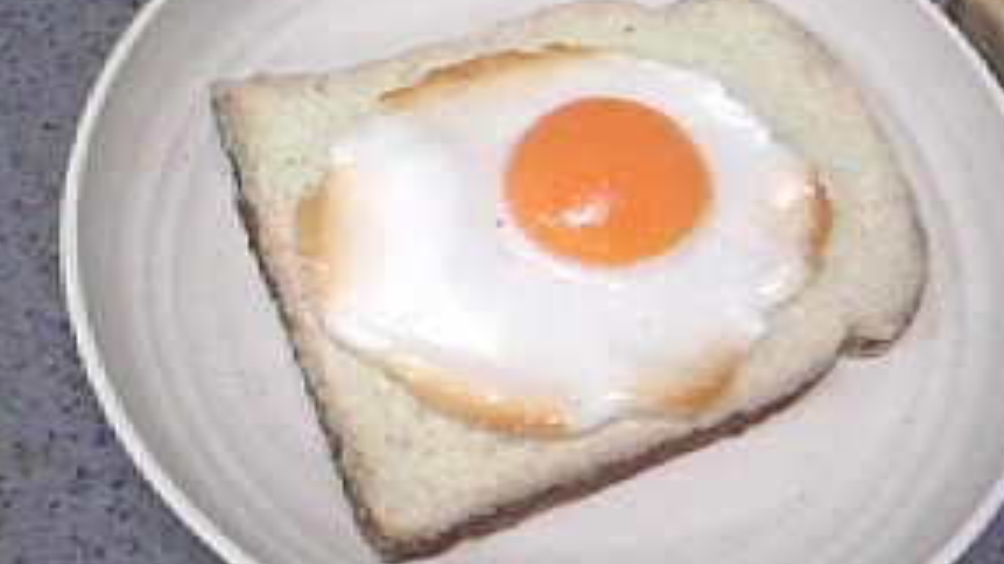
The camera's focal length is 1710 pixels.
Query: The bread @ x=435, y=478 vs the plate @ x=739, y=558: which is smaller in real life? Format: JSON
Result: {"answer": "bread"}
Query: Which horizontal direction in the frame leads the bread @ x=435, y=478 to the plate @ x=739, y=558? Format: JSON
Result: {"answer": "right"}
